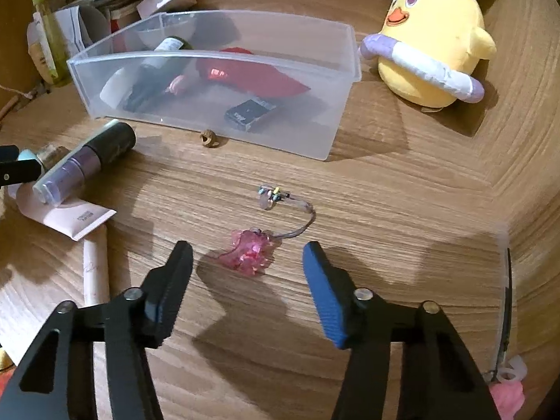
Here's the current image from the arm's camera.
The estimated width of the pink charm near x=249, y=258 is 1.0 inches.
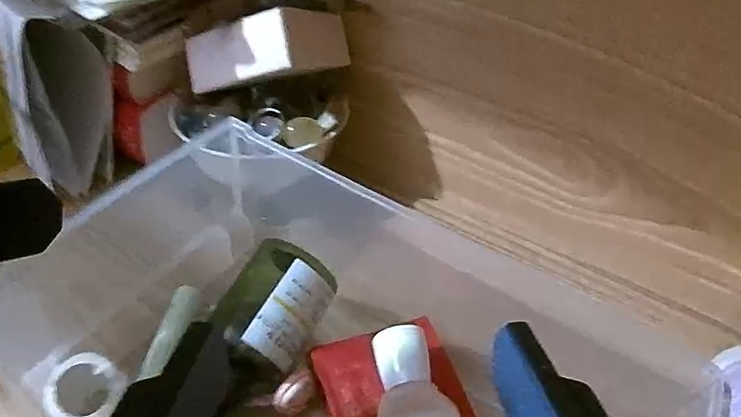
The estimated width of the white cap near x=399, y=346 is 0.8 inches.
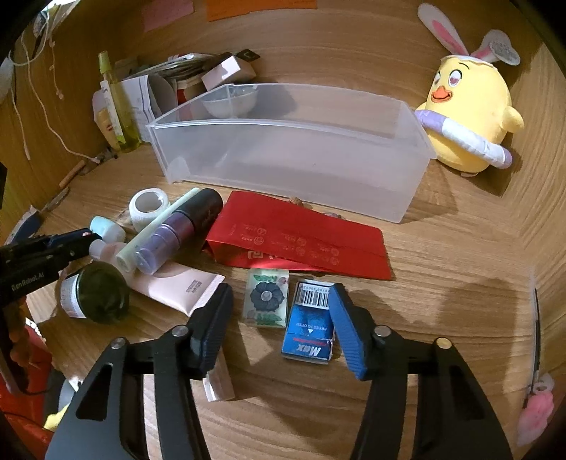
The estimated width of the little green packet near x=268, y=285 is 1.0 inches.
